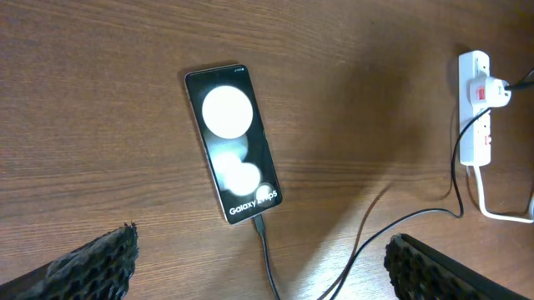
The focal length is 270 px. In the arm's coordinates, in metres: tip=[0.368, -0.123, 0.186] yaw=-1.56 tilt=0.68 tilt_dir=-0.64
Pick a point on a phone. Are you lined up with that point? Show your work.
Phone: at (219, 86)
Going straight down, the gripper lands at: (179, 195)
Offset right in the image ≈ 0.035 m
Offset up in the image ≈ 0.115 m
Image right, in the arm's axes = (cos(yaw), sin(yaw)) = (cos(-1.56), sin(-1.56)) = (0.011, -1.000)
Image up, in the arm's axes = (-sin(yaw), cos(yaw)) = (1.000, 0.011)
Move = offset right * image right + offset up * image up = 0.035 * (0.011, -1.000) + 0.115 * (1.000, 0.011) = (0.115, -0.034) m
New position = tip + move = (0.368, -0.123) + (0.115, -0.034) = (0.483, -0.157) m
Length of the move = sqrt(0.115^2 + (-0.034)^2) = 0.120 m
Lined up (within 0.02 m)? 0.120 >= 0.02, so no
